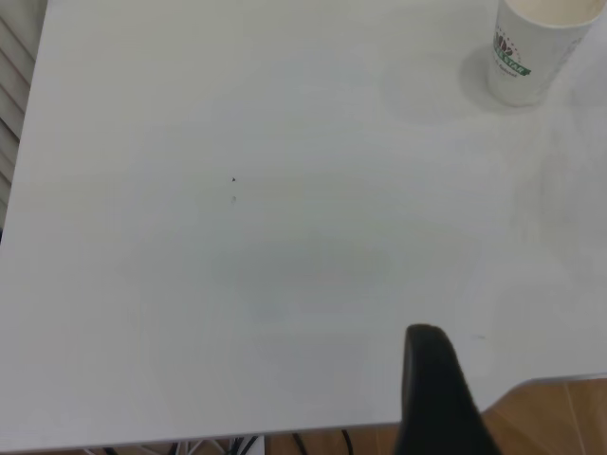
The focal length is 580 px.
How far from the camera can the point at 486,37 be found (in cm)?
61.8

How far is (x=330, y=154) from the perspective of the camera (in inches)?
22.41

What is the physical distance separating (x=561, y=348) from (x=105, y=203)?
1.401 feet

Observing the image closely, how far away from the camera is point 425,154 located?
0.56 metres

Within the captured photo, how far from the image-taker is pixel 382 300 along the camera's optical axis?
503mm

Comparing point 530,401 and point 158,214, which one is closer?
point 158,214

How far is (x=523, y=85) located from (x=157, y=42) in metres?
0.39

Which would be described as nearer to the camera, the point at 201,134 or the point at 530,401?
the point at 201,134

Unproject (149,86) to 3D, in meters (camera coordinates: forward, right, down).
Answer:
(0.619, -0.170, -0.157)

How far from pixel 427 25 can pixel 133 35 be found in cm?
32.3

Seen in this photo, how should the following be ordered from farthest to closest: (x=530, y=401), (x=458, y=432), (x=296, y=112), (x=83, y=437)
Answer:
(x=530, y=401), (x=296, y=112), (x=83, y=437), (x=458, y=432)

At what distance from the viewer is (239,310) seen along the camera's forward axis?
0.51 meters

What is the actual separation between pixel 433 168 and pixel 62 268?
1.174ft

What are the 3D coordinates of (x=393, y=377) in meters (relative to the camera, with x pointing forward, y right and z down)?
(0.475, 0.068, 0.117)

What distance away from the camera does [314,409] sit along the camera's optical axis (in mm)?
468

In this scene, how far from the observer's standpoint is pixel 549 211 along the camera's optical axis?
528 mm

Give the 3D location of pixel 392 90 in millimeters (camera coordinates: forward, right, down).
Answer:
(597, 84, -148)

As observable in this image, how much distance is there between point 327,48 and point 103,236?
303mm

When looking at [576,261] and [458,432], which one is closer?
[458,432]

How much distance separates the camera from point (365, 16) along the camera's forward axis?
2.105 feet

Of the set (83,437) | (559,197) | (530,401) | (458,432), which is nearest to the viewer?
(458,432)

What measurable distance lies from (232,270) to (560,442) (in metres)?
1.12

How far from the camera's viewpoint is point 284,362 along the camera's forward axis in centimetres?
48.6
